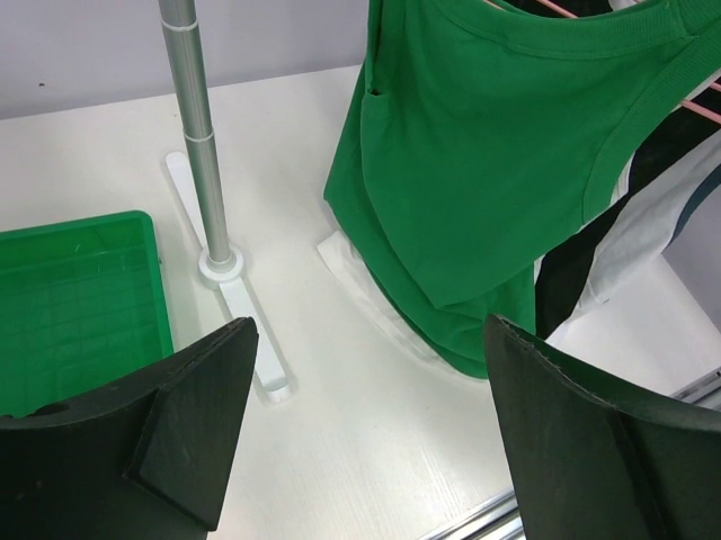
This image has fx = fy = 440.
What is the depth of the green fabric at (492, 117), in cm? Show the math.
Actual span: about 25.7 cm
Endpoints: (369, 30), (609, 199)
Span in pixels = sqrt((609 - 369)^2 + (199 - 30)^2) = 294 px
Distance from the camera = focal length * actual span / span in pixels = 440 * 25.7 / 294 = 38.5 cm
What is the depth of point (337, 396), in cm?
52.9
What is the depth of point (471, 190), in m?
0.42
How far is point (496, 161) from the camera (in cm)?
39.1
